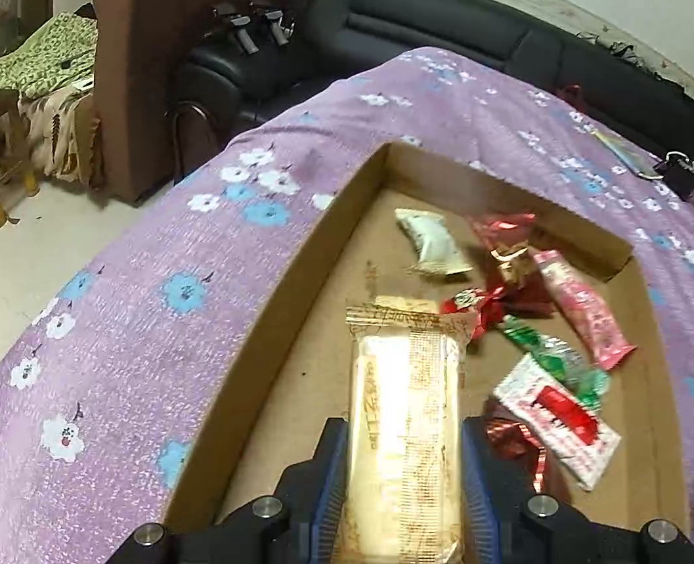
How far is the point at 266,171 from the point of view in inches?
10.39

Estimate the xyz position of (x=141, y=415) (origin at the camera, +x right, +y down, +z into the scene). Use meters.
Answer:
(-0.087, 0.052, 0.145)

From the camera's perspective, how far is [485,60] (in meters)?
1.244

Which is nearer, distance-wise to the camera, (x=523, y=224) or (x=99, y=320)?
(x=99, y=320)

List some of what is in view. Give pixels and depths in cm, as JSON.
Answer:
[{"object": "yellow wrapped cake bar", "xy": [405, 447], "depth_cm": 10.3}, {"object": "cardboard box", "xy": [290, 303], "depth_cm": 17.5}]

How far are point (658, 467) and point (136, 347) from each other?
0.869 ft

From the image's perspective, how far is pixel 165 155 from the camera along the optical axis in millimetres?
1309

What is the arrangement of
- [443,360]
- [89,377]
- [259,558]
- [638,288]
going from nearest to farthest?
[259,558] → [443,360] → [89,377] → [638,288]

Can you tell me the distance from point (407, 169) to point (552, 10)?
157.8 cm

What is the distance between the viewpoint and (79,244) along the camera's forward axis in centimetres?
116.6

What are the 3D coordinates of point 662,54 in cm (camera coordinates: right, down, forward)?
(123.0, -100.2, 108.8)

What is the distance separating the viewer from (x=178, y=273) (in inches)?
7.72

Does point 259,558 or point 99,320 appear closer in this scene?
point 259,558

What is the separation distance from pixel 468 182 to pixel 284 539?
0.251 m

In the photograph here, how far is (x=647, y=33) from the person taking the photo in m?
1.069

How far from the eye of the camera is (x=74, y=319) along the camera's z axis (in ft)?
0.550

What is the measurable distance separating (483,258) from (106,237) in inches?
52.41

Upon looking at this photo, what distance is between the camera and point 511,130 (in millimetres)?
435
